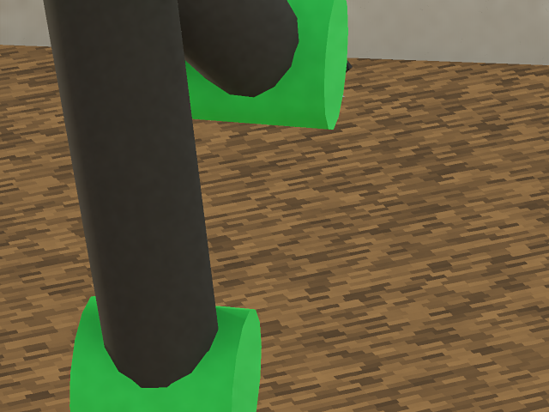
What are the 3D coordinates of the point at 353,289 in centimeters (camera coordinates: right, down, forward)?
(12.0, 12.6, 368.0)

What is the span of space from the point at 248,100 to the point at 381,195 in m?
2.628

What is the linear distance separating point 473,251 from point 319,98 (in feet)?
8.101

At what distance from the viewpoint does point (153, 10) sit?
1107 millimetres

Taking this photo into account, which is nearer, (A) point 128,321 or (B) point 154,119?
(B) point 154,119

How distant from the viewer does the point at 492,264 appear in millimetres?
3752

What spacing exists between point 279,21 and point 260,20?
3.2 centimetres

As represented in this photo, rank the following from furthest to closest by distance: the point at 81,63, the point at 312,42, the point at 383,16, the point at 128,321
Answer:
the point at 383,16, the point at 312,42, the point at 128,321, the point at 81,63

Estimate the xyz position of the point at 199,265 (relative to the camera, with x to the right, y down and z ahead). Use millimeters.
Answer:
(-38, 30, 1236)

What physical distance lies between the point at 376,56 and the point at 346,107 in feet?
0.766

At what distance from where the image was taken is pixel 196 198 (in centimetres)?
121.0

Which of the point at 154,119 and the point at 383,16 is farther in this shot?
the point at 383,16

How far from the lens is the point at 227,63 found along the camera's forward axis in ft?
4.208

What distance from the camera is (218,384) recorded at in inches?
50.22

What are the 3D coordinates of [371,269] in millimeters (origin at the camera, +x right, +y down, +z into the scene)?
(150, 97, 3740)

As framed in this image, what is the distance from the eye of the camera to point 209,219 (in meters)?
3.897

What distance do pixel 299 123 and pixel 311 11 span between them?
2.54 inches

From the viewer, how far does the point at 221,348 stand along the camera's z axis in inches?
50.44

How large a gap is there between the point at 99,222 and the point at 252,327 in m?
0.149

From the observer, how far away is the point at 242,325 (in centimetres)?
129.0

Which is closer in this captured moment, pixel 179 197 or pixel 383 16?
pixel 179 197

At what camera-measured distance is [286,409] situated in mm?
3361

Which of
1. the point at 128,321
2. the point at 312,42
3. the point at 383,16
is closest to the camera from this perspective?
the point at 128,321
